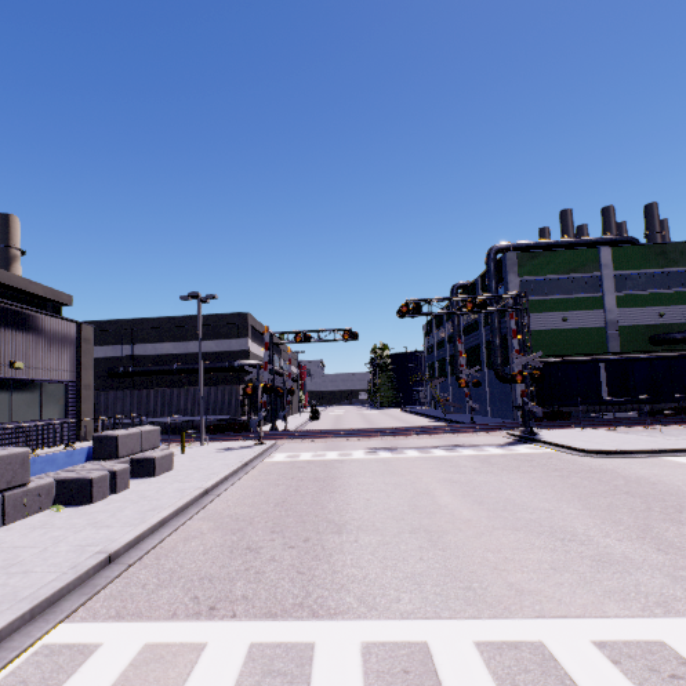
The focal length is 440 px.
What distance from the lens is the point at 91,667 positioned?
16.1 ft

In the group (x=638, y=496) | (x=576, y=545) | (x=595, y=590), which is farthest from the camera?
(x=638, y=496)

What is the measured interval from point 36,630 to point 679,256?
49.9m

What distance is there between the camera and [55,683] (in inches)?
181

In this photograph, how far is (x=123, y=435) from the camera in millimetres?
16212

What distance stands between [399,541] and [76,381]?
1530cm

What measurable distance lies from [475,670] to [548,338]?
39014mm

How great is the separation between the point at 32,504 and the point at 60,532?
2.42 m

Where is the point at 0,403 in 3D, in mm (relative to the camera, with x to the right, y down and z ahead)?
(-11361, 2042, 13757)

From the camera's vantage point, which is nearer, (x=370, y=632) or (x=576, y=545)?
(x=370, y=632)

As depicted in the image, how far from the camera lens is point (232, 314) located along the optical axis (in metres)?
40.2

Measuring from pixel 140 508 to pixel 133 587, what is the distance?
4885mm

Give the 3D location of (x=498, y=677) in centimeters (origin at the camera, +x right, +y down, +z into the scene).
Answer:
(169, 366, 477)

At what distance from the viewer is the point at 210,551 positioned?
29.0ft

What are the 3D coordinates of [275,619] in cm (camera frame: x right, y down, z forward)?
(-97, 395, 604)

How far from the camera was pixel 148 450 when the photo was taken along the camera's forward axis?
722 inches

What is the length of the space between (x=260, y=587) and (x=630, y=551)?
687 cm

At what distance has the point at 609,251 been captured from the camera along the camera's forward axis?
40855mm

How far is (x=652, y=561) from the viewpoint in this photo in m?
8.00

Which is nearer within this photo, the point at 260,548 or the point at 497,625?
the point at 497,625

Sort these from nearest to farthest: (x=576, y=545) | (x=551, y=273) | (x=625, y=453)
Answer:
(x=576, y=545) < (x=625, y=453) < (x=551, y=273)

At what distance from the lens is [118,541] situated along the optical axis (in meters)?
8.69

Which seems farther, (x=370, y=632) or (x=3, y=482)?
(x=3, y=482)
